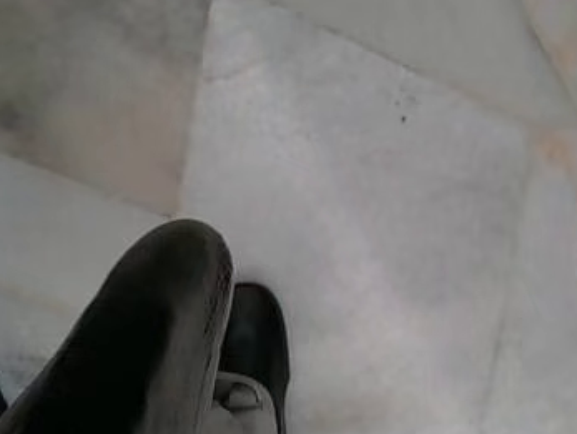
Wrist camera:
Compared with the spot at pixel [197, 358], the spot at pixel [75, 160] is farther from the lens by 20.5 in.
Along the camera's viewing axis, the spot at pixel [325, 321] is 23.9 in out.
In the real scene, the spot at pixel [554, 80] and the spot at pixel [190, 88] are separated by 12.9 in, point to point.
